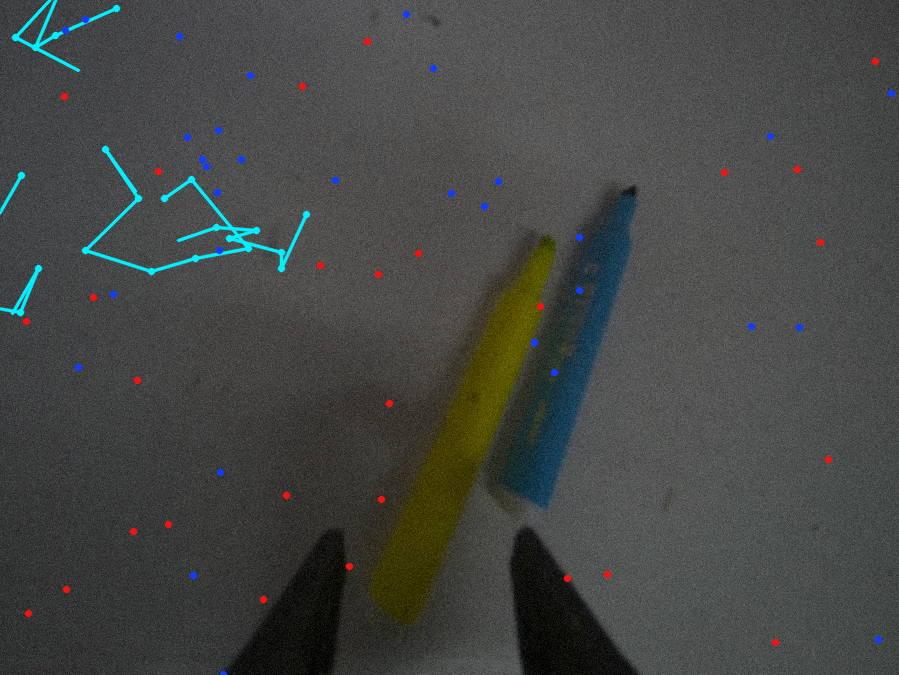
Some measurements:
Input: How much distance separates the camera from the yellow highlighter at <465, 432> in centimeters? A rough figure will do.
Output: ~11 centimeters.
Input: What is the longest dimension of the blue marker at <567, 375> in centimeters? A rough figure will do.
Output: ~12 centimeters.
